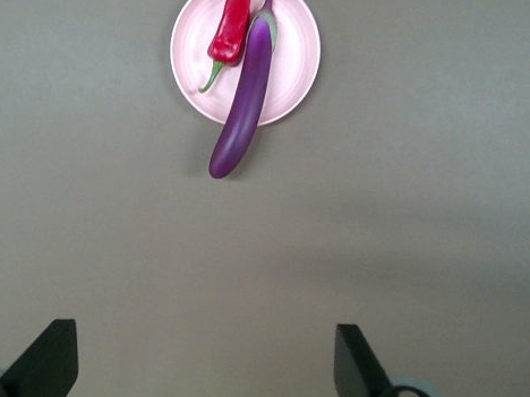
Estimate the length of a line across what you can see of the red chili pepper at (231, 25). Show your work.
Real size ≈ 3.6 cm
Edges: (219, 21), (246, 30)
Size in pixels = √((246 - 219)² + (30 - 21)²) = 28 px
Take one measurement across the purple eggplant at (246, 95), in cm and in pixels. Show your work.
Real size ≈ 22.8 cm
Edges: (223, 177), (272, 10)
Size in pixels = √((272 - 223)² + (177 - 10)²) = 174 px
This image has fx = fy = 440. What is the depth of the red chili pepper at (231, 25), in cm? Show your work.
Depth = focal length · real size / size in pixels = 440 · 3.6 / 28 = 56.6 cm
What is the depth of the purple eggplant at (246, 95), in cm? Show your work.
Depth = focal length · real size / size in pixels = 440 · 22.8 / 174 = 57.7 cm
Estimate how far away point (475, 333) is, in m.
0.65
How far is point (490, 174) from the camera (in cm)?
61.9
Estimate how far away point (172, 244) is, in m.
0.64
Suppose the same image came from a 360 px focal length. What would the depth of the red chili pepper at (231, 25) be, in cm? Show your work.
Depth = focal length · real size / size in pixels = 360 · 3.6 / 28 = 46.3 cm
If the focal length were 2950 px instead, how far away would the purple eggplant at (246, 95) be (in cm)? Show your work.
Depth = focal length · real size / size in pixels = 2950 · 22.8 / 174 = 386.6 cm
